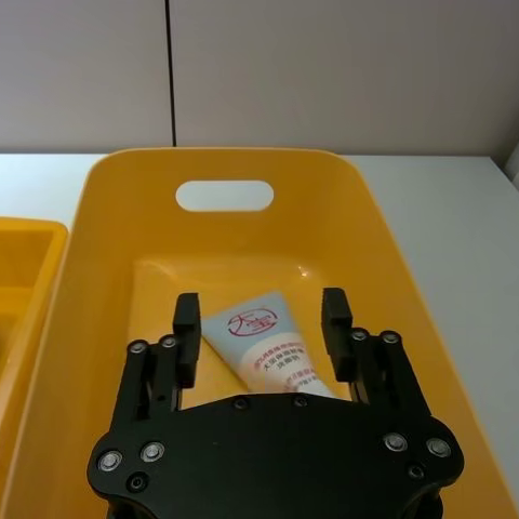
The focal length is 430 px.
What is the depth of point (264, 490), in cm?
9.7
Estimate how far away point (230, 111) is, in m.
0.49
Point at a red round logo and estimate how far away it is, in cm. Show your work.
Location: (255, 321)
Opposite edges: (229, 326), (276, 317)
Apparent span = sqrt((276 - 229)**2 + (326 - 317)**2) = 48 px
Real span ~ 3.8 cm
Depth = focal length * real span / apparent span = 430 * 3.8 / 48 = 34.0 cm
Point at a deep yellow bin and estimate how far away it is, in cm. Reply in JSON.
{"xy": [141, 251], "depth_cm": 38.3}
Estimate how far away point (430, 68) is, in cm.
46.0
